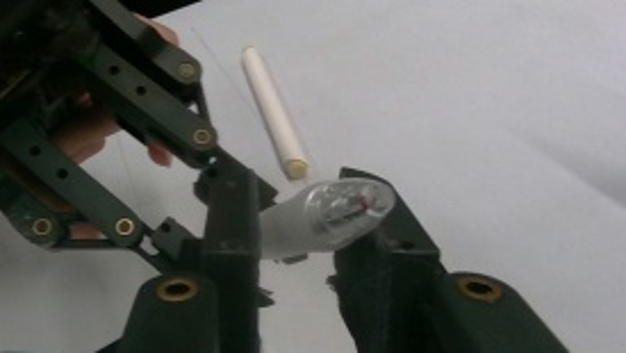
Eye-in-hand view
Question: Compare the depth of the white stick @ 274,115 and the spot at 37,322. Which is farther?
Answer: the white stick @ 274,115

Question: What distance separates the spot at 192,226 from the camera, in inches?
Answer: 10.7in

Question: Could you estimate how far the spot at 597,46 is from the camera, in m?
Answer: 0.335m

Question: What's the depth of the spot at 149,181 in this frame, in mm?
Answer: 304mm

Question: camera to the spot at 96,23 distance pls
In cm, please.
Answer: 15.2cm

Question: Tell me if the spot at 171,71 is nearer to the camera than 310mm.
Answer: yes

